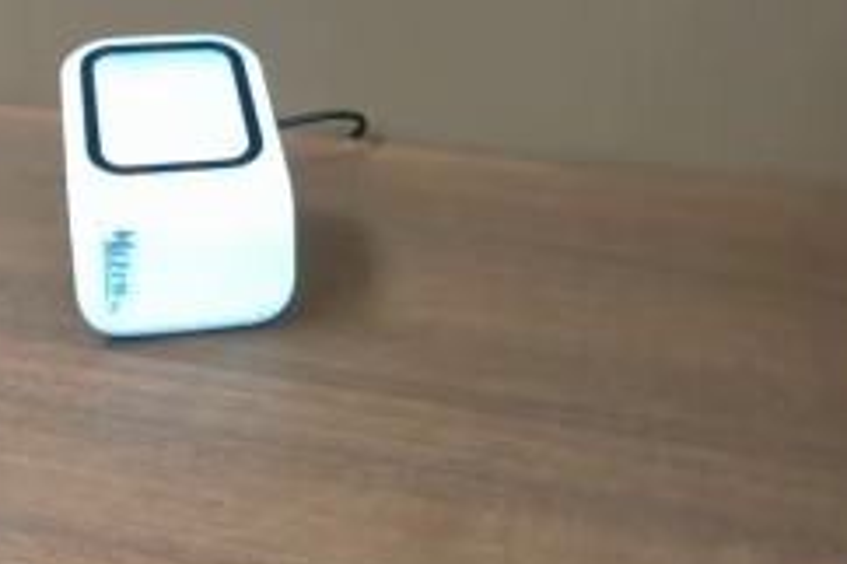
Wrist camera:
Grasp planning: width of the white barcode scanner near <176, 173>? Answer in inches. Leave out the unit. 3.5
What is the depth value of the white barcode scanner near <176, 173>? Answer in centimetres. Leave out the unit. 46.4
